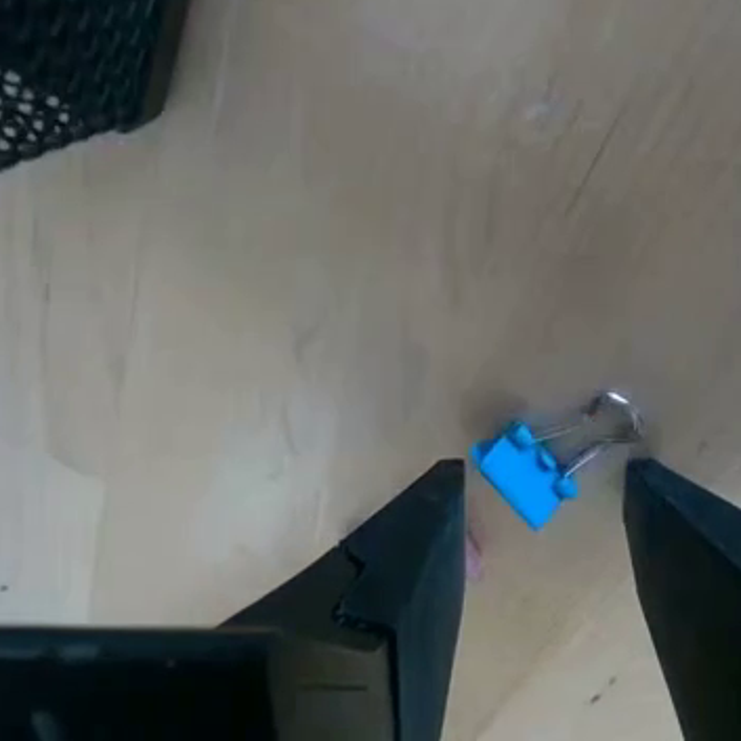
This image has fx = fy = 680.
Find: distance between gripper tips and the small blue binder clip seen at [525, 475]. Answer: About 0.9cm straight-line.
